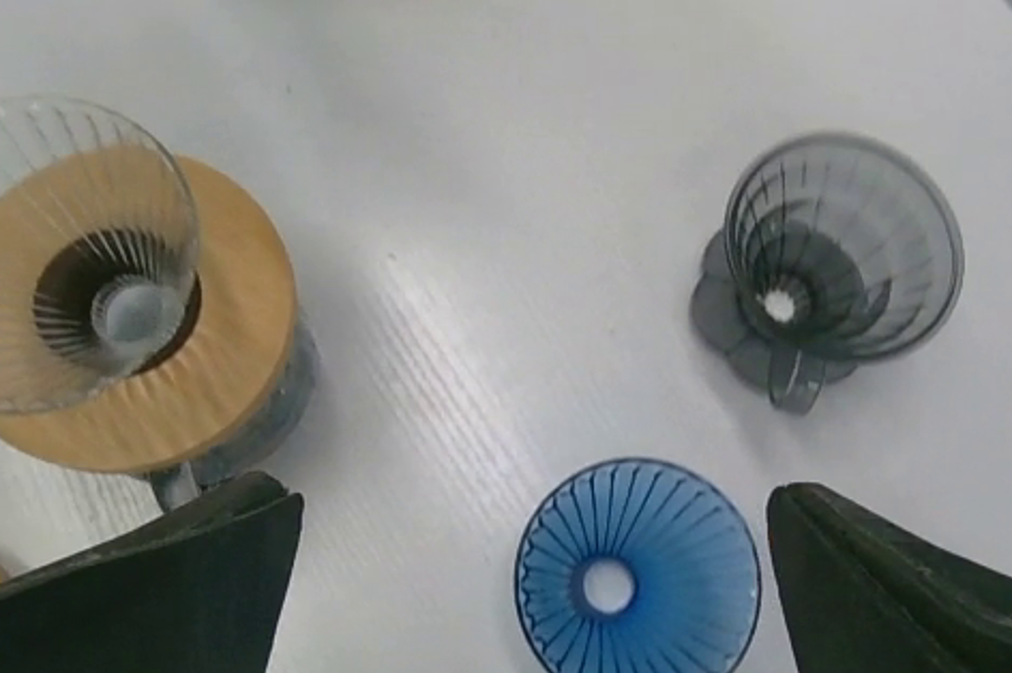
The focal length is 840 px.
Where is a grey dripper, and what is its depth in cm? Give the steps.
Location: (835, 266)
Edge pixels: (728, 363), (921, 170)
Apparent size = √((921 − 728)² + (363 − 170)²) = 273 px
Actual size ≈ 12.2 cm
Distance from the camera = focal length × actual size / apparent size = 840 × 12.2 / 273 = 37.5 cm
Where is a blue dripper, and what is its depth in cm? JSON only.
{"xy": [637, 584], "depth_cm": 39.0}
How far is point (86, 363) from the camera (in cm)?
29.3
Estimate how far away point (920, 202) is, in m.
0.371
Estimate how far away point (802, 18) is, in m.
0.477
